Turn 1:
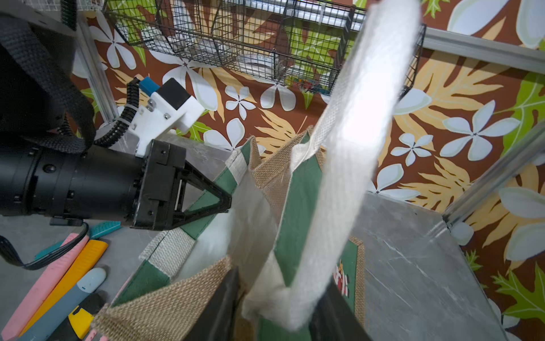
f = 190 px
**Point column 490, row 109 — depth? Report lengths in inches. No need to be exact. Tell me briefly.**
17 in.

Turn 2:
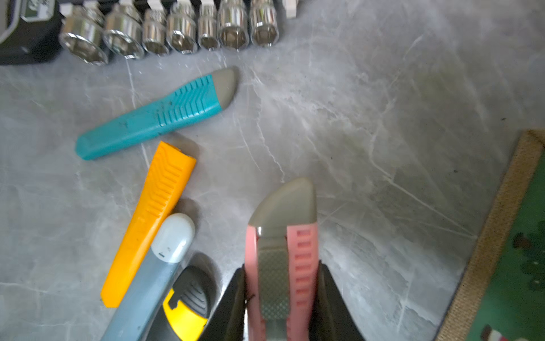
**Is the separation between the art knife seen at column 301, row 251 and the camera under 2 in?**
No.

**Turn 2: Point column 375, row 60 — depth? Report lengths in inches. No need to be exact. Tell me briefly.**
Roughly 7 in.

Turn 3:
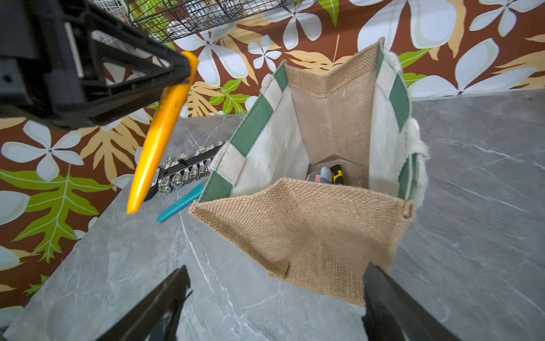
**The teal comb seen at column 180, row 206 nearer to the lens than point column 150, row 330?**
No.

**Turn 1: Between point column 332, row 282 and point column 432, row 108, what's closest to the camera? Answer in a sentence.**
Point column 332, row 282 is nearer the lens.

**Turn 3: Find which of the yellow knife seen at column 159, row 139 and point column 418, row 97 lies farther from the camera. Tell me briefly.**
point column 418, row 97

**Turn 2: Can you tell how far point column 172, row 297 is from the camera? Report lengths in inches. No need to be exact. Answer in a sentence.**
Its depth is about 6 in.

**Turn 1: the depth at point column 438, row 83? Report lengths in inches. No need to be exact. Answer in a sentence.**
I'd say 17 in.

